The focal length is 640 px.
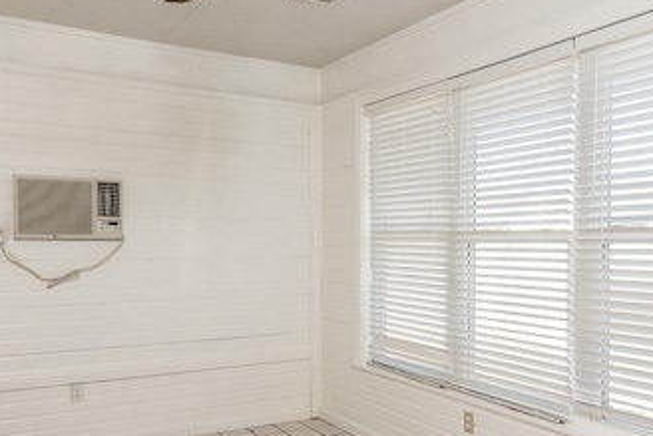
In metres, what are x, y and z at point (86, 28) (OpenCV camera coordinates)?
(-1.50, -1.16, 4.14)

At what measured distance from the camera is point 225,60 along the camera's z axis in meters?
4.69

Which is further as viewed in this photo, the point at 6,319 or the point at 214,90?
the point at 214,90

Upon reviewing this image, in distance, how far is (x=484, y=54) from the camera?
11.6 ft

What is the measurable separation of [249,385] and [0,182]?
216 centimetres

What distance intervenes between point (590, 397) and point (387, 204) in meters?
1.90

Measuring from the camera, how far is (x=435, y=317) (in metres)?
3.87

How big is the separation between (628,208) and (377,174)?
1.95 m

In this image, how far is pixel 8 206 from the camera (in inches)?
153

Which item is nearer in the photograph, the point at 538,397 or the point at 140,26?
the point at 538,397

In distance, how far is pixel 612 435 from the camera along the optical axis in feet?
9.06

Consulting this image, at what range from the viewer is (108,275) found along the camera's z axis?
4187mm

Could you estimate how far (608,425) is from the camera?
2816 mm

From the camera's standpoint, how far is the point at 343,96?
4.80 meters

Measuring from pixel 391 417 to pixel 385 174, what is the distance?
1613 mm

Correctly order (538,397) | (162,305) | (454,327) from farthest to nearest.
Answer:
1. (162,305)
2. (454,327)
3. (538,397)

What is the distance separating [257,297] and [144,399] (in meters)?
1.09

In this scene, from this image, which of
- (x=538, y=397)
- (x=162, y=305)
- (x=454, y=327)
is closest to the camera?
(x=538, y=397)

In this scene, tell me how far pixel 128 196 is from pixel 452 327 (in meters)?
2.27

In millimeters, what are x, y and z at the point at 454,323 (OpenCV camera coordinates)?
(745, 620, 3713)

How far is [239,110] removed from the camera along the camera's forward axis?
4.77 meters

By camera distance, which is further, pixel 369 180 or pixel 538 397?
pixel 369 180

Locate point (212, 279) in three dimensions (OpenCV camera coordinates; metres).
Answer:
(-0.82, 0.45, 4.59)
